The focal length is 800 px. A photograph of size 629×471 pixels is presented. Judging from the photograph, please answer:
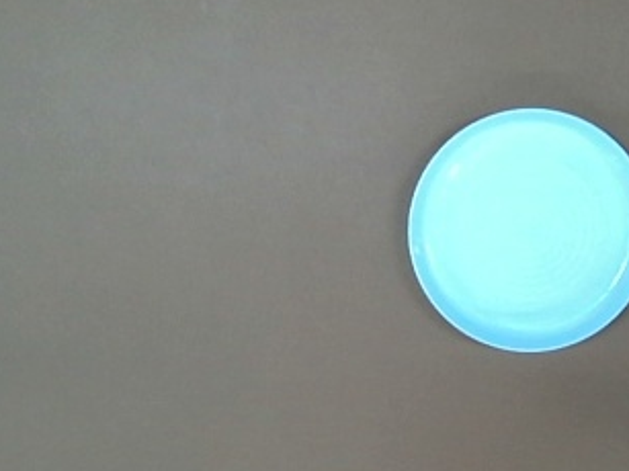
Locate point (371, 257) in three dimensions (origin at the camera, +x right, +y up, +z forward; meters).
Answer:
(0.047, -0.017, 0.630)

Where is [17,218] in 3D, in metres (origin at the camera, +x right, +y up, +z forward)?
(-0.235, 0.013, 0.690)

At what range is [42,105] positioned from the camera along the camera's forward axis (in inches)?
26.72

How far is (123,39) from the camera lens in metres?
0.66

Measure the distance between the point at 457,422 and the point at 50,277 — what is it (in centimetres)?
35.1

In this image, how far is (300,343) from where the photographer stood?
647 millimetres

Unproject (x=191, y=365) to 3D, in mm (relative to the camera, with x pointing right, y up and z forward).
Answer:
(-97, -106, 668)

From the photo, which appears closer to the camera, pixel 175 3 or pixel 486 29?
pixel 486 29

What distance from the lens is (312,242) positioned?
0.64m

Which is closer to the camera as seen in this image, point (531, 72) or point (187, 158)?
point (531, 72)

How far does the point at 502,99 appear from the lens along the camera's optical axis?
60.0 centimetres

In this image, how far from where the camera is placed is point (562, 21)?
58.7 centimetres

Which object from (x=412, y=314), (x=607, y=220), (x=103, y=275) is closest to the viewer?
(x=607, y=220)

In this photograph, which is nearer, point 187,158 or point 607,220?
point 607,220

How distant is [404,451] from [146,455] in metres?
0.21

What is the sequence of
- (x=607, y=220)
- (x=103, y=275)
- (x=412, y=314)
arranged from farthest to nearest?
(x=103, y=275)
(x=412, y=314)
(x=607, y=220)

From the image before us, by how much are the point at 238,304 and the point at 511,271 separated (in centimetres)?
22.0

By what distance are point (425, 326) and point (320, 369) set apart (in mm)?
92

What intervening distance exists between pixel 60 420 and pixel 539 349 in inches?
15.74

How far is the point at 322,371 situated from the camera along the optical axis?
64.5 cm

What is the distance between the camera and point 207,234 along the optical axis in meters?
0.66

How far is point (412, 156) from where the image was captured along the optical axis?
61.8 centimetres

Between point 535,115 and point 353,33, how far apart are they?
0.15m
